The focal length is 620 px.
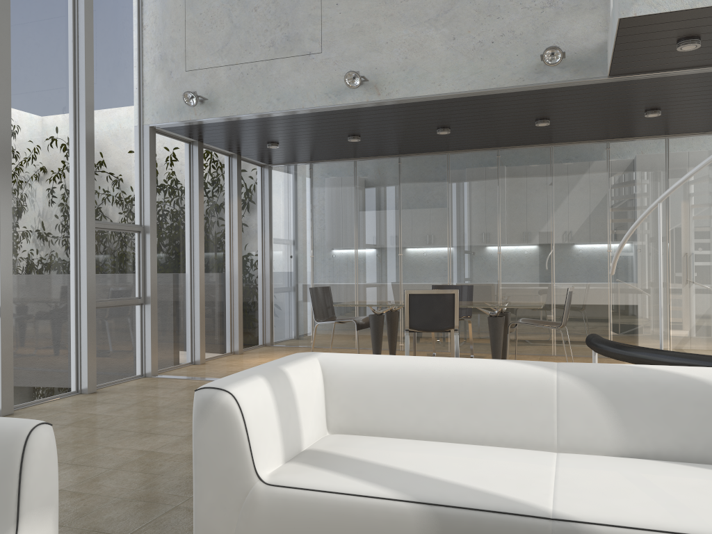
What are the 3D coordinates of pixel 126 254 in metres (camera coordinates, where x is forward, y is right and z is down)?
(6.39, -2.38, -0.13)

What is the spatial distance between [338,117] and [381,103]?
2.33ft

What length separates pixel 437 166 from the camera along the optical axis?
836 centimetres

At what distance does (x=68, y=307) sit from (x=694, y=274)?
22.5ft

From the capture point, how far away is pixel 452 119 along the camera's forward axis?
6.47 meters

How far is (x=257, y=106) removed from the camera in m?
6.15

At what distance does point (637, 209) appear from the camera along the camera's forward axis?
7.52m

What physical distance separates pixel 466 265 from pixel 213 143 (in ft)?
11.9

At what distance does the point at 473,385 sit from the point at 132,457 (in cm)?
225

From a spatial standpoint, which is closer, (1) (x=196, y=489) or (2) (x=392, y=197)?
(1) (x=196, y=489)

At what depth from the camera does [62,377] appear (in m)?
5.58

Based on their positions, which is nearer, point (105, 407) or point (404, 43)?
point (105, 407)

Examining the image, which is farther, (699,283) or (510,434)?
(699,283)

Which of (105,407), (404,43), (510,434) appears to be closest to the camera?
(510,434)

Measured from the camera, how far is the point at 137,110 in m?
6.58

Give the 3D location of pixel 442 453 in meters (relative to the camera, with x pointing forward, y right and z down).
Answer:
(2.47, 0.35, 0.75)

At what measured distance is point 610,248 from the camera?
7600 mm

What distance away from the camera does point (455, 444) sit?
2605mm

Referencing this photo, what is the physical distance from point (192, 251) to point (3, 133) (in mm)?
2836

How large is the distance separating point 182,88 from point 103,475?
4.30m

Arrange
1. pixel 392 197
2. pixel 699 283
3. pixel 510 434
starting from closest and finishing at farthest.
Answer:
pixel 510 434
pixel 699 283
pixel 392 197

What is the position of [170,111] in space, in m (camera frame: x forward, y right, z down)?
(6.50, -1.96, -1.64)

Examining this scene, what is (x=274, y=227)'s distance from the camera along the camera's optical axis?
30.1ft
